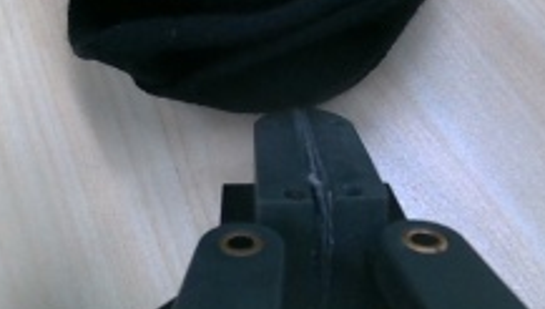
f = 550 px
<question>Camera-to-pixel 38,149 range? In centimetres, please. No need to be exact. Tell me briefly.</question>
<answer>About 12 cm.</answer>
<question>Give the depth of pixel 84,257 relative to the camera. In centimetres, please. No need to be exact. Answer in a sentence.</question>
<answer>It's about 11 cm away.</answer>
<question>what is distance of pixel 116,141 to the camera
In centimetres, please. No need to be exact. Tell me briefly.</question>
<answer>Looks like 12 cm.</answer>
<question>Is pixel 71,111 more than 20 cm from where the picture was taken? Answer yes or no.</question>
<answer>No</answer>
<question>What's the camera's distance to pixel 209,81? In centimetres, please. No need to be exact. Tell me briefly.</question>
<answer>Approximately 10 cm.</answer>
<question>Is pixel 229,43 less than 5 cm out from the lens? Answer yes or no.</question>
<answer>No</answer>
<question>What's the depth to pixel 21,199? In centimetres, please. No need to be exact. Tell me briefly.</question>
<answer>Roughly 12 cm from the viewpoint.</answer>
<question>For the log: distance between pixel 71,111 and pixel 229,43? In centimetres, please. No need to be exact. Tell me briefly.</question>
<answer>4 cm or so.</answer>
